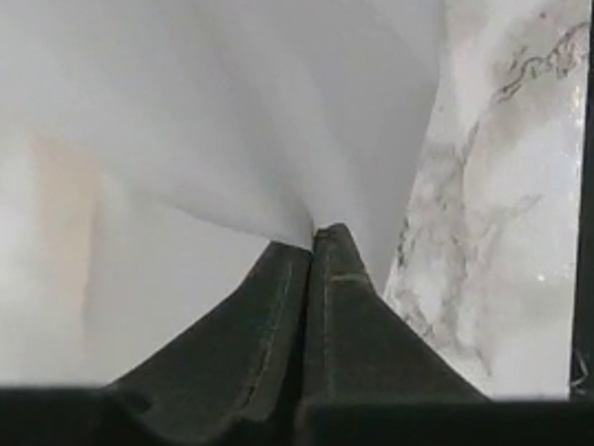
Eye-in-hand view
the point at (x=314, y=60) camera distance:
31.5 centimetres.
the point at (x=588, y=162) compared to the point at (x=263, y=285), nearer:
The point at (x=263, y=285).
sensor-to-point at (x=550, y=365) distance:
33.8 centimetres.
the point at (x=588, y=162) / the point at (x=550, y=365) distance:
8.1 centimetres.
proximity winner the point at (x=372, y=349) vs the point at (x=520, y=160):
The point at (x=372, y=349).
distance the point at (x=186, y=398) to the point at (x=520, y=160):
26.0 centimetres.
sensor-to-point at (x=186, y=398) distance:
7.9 centimetres.
